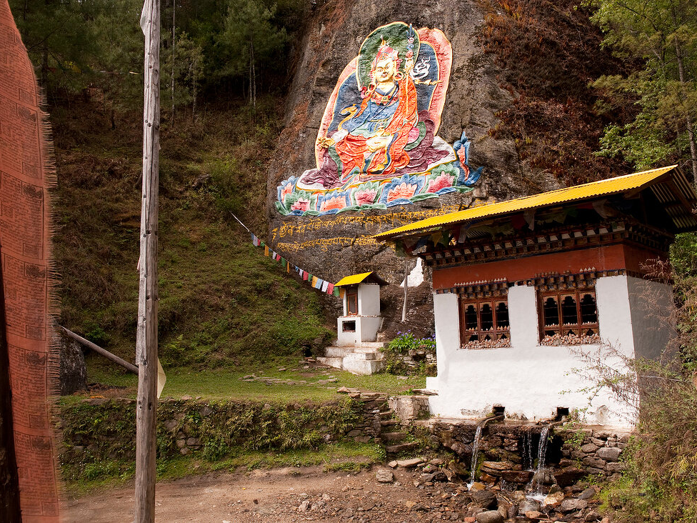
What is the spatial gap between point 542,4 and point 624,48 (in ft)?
19.2

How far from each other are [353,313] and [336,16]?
592 inches

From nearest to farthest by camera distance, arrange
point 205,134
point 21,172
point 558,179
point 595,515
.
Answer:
point 21,172 → point 595,515 → point 558,179 → point 205,134

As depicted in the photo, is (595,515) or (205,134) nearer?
(595,515)

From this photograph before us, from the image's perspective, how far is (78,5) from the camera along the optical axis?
2039 cm

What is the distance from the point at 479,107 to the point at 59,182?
1534 cm

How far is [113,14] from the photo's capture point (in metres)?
23.0

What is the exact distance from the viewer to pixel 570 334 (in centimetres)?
1017

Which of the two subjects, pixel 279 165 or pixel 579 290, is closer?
pixel 579 290

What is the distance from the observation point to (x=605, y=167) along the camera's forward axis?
18918 millimetres

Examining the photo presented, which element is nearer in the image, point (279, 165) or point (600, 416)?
point (600, 416)

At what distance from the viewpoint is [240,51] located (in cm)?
2815

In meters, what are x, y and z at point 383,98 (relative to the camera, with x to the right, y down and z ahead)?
(1.42, -6.64, 22.37)

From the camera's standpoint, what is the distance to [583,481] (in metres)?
8.74

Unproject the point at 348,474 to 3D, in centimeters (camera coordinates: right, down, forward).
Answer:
(-1, 392, 1005)

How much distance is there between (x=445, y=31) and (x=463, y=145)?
543 cm

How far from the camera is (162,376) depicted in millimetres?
5613

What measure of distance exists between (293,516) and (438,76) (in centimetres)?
1781

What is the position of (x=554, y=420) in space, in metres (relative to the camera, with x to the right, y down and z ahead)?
(3.70, 2.85, 9.84)

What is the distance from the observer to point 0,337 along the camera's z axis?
2.31 m

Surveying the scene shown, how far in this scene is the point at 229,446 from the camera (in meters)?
10.8

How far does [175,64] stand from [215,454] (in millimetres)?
20125

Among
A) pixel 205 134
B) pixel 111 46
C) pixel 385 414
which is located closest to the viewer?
pixel 385 414
